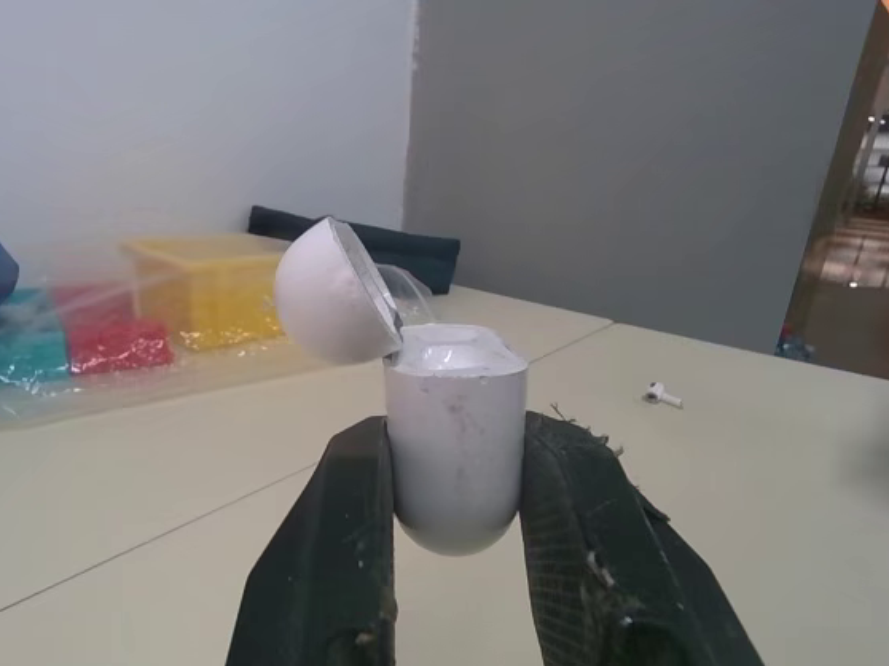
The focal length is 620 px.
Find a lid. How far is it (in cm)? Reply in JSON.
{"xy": [336, 309], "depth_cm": 8.2}
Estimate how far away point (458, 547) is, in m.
0.09
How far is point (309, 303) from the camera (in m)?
0.08
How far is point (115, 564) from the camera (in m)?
0.26
